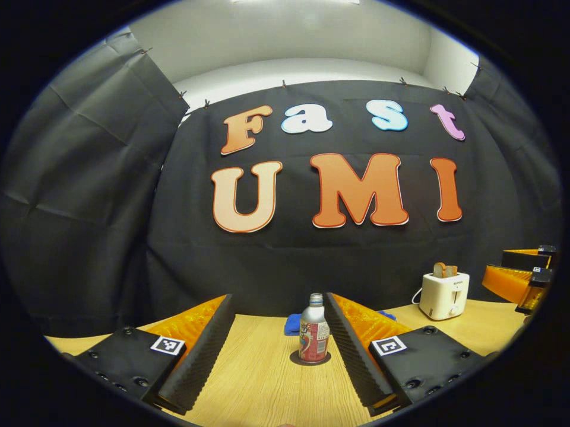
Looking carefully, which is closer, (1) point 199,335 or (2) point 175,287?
(1) point 199,335

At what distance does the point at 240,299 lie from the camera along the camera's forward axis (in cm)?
61.2

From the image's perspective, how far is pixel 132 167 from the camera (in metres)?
0.619

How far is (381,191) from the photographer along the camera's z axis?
2.021 feet

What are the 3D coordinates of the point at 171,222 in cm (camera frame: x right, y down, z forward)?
(-47.4, 3.9, 69.2)

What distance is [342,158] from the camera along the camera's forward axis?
655 mm

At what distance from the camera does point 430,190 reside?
607 mm

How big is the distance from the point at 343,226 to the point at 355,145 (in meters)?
0.364

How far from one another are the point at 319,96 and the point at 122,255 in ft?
3.879

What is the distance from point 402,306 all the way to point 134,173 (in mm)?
1296

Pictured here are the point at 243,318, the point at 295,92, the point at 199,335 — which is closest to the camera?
the point at 199,335

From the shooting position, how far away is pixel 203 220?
0.687 metres

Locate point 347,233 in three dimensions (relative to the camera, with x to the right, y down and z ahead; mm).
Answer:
(208, 75, 608)

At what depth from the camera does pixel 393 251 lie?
0.589m

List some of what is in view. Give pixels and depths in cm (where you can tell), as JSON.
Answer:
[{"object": "dark coaster", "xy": [293, 357], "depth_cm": 31.9}, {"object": "water bottle", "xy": [314, 332]}]

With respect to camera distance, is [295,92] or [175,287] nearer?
[175,287]

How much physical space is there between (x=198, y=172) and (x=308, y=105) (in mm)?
628

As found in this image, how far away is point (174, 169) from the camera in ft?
2.603
